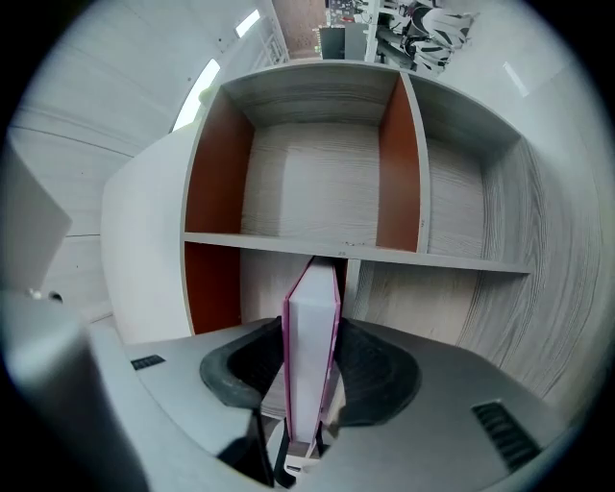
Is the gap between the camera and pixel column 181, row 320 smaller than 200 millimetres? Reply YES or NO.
NO
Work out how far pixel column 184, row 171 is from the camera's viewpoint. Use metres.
Approximately 0.281 metres
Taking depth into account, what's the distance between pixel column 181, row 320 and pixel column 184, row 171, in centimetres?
Approximately 41.5 centimetres
